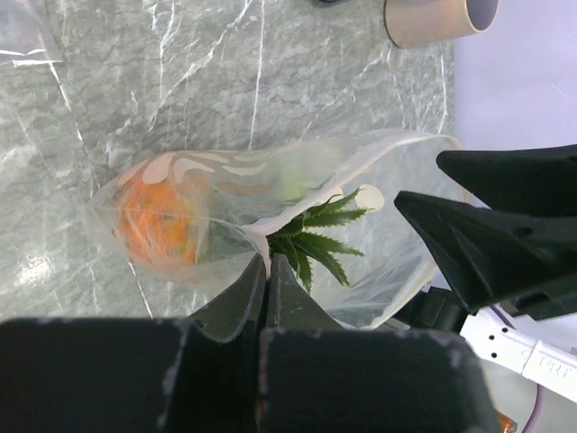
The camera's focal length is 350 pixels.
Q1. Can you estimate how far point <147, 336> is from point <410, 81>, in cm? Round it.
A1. They're about 60 centimeters apart.

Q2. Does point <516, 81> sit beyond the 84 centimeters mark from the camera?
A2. No

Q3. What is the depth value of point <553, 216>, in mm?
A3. 214 millimeters, roughly.

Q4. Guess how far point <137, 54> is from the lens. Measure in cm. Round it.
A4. I'd estimate 31 centimeters.

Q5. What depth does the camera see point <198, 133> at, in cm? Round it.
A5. Its depth is about 36 centimeters.

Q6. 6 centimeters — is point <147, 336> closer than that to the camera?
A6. Yes

